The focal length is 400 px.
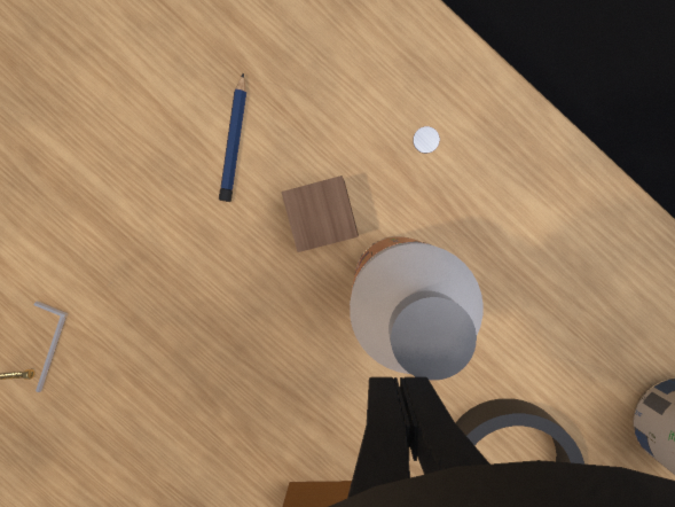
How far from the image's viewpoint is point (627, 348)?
28.3cm

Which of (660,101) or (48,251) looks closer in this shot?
(48,251)

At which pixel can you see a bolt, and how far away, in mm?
(10, 375), 310 mm

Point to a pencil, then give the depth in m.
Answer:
(233, 141), 0.283 m

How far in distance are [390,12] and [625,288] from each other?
0.258 m

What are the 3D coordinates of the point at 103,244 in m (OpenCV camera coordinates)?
(-0.177, -0.006, 0.304)

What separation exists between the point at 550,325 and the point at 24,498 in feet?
1.436

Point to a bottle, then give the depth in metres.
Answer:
(422, 318), 0.137 metres

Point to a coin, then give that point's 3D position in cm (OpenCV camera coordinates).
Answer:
(425, 140), at (6.3, -8.0, 28.0)

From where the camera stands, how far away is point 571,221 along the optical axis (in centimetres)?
27.9

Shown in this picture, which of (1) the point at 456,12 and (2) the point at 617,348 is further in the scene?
(1) the point at 456,12

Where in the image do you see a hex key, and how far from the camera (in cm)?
[53, 342], 30.9 cm

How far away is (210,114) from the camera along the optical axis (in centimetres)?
29.1

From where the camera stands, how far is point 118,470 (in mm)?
317

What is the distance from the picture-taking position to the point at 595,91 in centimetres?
77.0

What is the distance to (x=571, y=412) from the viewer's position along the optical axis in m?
0.290

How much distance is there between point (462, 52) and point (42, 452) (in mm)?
443

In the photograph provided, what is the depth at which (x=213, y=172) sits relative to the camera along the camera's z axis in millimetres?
294

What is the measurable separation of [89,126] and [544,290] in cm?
35.5

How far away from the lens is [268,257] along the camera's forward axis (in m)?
0.296

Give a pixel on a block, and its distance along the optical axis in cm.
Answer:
(320, 213), 25.1 cm

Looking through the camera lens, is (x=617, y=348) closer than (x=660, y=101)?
Yes

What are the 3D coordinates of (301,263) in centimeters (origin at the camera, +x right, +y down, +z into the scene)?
(-2.6, 0.7, 29.5)
